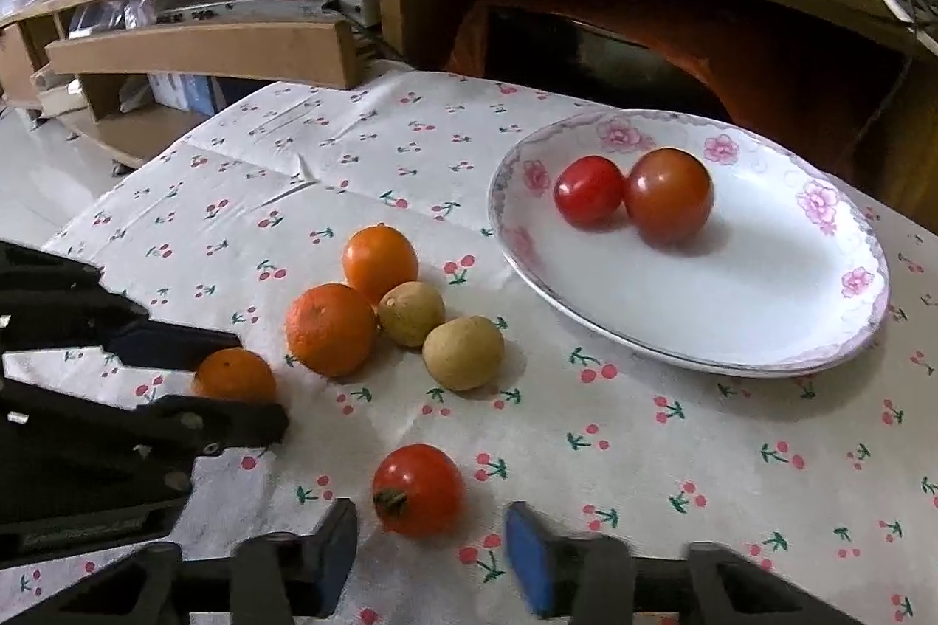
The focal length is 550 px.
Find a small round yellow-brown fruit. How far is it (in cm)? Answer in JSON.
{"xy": [461, 351], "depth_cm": 19.2}
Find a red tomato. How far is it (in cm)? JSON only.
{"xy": [588, 192], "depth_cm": 23.1}
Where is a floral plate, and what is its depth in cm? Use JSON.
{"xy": [781, 288], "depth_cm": 21.0}
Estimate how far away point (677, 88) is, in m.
0.354
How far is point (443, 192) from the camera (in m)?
0.284
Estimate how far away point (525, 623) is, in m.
0.150
